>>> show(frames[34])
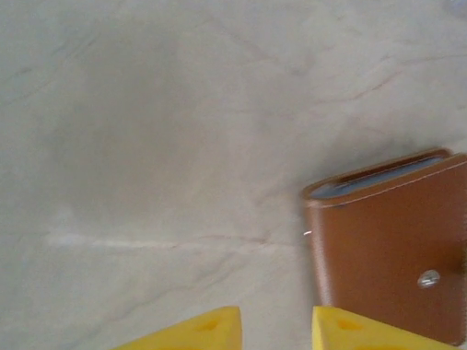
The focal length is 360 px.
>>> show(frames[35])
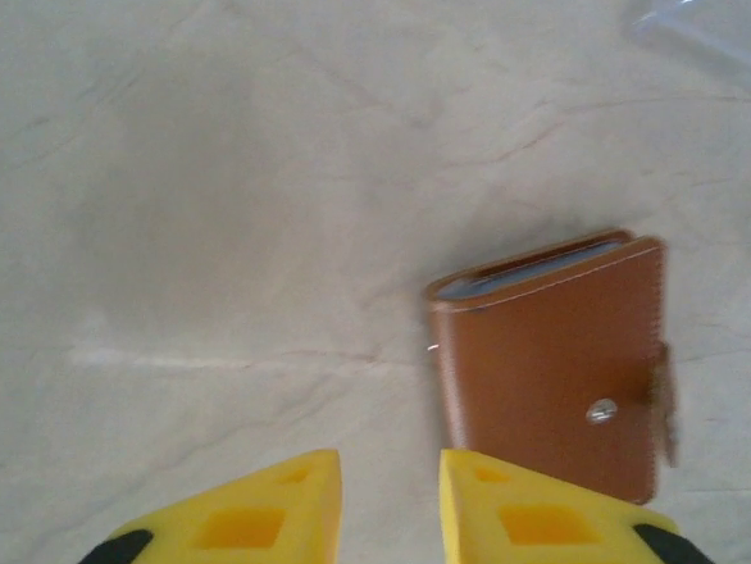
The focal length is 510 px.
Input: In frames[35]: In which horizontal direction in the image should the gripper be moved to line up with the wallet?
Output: right
